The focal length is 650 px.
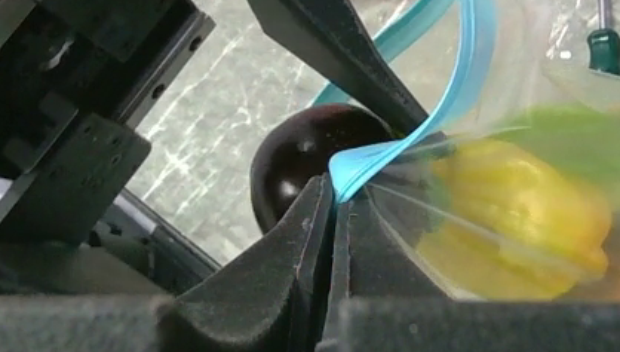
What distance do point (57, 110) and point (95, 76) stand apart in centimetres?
1.9

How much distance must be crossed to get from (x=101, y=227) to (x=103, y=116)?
449mm

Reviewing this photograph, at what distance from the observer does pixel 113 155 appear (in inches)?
7.89

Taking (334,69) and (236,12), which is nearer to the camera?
(334,69)

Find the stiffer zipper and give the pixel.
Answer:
(465, 11)

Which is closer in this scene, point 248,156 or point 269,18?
point 269,18

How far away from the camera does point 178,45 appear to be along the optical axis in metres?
0.212

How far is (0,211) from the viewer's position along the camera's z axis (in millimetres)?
173

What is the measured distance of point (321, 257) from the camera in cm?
10.2

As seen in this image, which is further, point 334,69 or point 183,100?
point 183,100

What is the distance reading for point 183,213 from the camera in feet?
1.994

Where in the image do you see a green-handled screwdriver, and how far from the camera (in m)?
[605,18], 0.393 m

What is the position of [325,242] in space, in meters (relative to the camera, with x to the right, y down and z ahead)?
(0.003, 0.011, 0.108)

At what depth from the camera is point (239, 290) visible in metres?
0.085

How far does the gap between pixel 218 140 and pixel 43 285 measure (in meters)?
0.456

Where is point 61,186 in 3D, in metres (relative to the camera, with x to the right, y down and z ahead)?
(-0.069, 0.002, 0.185)

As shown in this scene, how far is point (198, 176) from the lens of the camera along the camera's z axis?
60.8 cm

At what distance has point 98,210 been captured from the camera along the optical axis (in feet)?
0.694
